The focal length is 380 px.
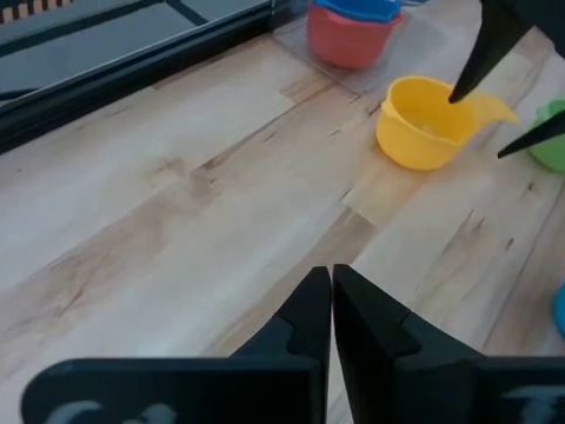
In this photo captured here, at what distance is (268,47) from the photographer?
0.387 meters

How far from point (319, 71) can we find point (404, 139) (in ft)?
0.433

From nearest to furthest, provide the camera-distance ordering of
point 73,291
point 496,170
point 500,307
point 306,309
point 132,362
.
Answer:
point 132,362 → point 306,309 → point 73,291 → point 500,307 → point 496,170

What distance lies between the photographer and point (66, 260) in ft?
0.764

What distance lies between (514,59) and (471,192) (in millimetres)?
253

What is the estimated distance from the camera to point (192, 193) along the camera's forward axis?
27.4 centimetres

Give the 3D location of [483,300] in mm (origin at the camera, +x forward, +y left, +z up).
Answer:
(260, -140, -62)

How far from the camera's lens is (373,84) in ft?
1.248

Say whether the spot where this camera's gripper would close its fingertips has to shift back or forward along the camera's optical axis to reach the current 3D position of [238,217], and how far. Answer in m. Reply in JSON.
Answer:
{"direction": "forward", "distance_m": 0.160}

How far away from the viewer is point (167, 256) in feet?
0.801

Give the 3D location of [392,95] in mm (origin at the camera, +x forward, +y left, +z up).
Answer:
(308, -90, 94)

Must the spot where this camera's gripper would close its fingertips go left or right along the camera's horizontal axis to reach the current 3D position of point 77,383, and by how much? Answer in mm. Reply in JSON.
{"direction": "left", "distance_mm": 33}

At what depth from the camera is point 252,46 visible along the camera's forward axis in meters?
0.384

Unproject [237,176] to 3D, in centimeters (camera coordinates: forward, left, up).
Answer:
(28.9, 3.4, 2.7)

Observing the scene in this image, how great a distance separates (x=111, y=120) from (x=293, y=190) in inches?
6.02

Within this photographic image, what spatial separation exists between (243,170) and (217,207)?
4.0 cm

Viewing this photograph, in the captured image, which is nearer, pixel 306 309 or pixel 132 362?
pixel 132 362

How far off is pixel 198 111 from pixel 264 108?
2.23 inches

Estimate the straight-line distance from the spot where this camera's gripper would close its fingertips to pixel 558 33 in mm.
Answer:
169

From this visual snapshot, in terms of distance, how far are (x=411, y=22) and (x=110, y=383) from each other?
0.526 meters

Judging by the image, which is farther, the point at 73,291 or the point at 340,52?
the point at 340,52

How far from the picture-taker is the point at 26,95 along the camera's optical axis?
277mm

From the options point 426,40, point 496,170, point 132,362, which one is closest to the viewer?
point 132,362

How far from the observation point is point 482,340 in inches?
9.57

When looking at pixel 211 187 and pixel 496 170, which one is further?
pixel 496 170

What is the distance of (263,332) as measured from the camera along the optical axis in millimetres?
66

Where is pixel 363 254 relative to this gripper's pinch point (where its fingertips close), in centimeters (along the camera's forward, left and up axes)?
(15.8, -4.3, -1.0)
